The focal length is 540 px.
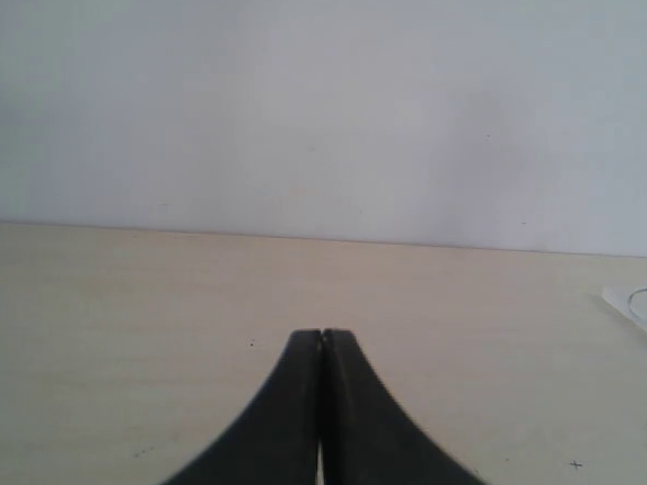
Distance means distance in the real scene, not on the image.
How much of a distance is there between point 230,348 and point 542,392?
0.28m

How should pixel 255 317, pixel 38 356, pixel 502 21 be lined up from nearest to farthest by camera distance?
pixel 38 356, pixel 255 317, pixel 502 21

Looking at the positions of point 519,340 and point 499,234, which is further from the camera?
point 499,234

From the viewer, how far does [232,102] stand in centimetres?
60.3

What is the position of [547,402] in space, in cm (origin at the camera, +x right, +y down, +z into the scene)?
(19.6, 13.9, 48.3)

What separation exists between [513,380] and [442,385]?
0.245 ft

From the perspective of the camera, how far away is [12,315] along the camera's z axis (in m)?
0.48

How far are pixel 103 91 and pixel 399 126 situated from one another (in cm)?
33.7

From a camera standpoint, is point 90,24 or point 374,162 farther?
point 374,162

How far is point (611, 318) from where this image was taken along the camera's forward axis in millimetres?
644

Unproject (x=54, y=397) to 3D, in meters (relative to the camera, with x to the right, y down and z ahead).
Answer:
(-0.196, 0.113, 0.401)

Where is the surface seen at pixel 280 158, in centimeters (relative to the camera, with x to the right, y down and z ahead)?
(-5.2, -10.1, 64.6)

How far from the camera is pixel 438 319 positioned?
579mm

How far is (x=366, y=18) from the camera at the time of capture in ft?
1.92

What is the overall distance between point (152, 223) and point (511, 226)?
1.600 feet

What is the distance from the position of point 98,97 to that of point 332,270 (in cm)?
32.2

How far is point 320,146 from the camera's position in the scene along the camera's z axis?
648 mm

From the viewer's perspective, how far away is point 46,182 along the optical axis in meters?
0.61

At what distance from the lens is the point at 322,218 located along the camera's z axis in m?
0.70

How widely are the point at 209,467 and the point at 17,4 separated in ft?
1.95

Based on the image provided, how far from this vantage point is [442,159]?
68.9 centimetres

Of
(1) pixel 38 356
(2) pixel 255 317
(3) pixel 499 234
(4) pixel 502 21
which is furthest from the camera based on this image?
(3) pixel 499 234

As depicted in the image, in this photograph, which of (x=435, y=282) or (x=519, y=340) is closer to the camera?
(x=519, y=340)
